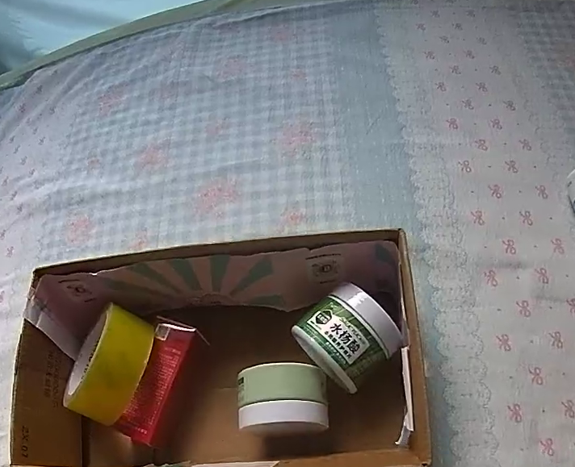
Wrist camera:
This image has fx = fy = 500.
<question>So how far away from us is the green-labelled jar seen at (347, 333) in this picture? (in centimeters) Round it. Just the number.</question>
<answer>34</answer>
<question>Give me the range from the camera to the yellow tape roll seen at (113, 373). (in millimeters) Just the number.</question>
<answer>349</answer>
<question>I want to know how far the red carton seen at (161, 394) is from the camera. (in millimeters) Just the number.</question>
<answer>369</answer>
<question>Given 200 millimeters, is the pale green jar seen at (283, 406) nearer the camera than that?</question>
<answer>nope</answer>
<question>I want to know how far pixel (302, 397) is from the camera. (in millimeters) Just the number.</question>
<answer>331</answer>
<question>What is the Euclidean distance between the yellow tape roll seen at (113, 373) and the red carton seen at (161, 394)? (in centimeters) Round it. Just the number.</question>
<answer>4</answer>
